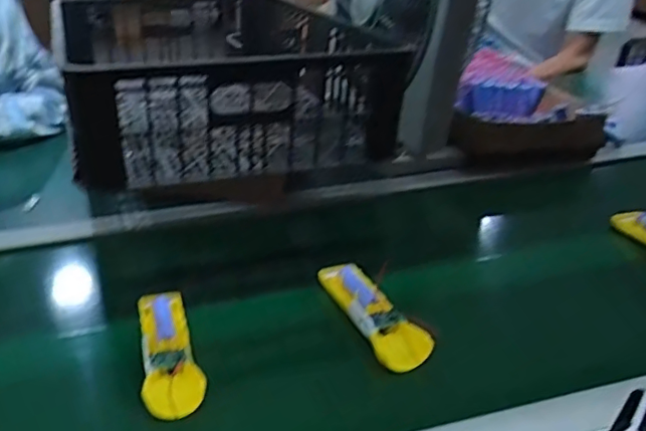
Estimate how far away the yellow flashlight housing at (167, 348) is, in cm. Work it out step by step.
Endpoints: (170, 292), (175, 421)
True size ≈ 12.4 cm
Apparent size = √((175 − 170)² + (421 − 292)²) = 129 px
Focal length ≈ 580 px
Depth = focal length × true size / apparent size = 580 × 12.4 / 129 = 55.8 cm
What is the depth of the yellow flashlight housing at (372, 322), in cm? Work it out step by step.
Endpoints: (320, 270), (422, 364)
True size ≈ 14.6 cm
Apparent size = √((422 − 320)² + (364 − 270)²) = 139 px
Depth = focal length × true size / apparent size = 580 × 14.6 / 139 = 60.9 cm
